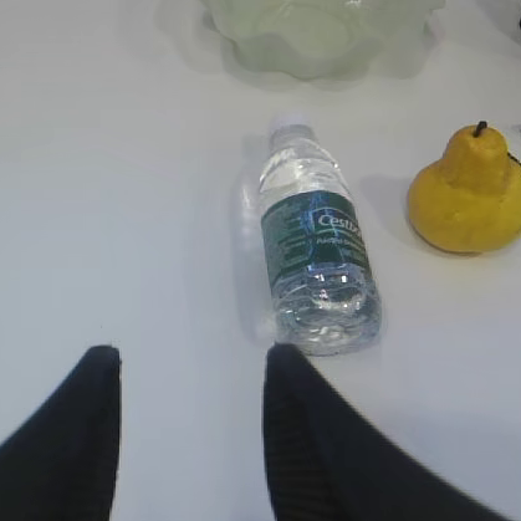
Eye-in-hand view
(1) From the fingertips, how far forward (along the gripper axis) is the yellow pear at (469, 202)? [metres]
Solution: Around 0.258 metres forward.
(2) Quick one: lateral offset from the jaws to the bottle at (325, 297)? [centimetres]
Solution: My estimate is 7.4 centimetres right.
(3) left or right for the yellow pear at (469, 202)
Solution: Right for the yellow pear at (469, 202).
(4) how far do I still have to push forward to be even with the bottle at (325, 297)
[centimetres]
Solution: Estimated 19.4 centimetres.
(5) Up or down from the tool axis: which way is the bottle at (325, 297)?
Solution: To aim directly at the bottle at (325, 297), the end effector must shift, in its own frame, down.
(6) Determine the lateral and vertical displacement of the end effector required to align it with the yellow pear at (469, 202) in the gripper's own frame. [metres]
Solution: The gripper should go 0.173 metres right and 0.047 metres down.
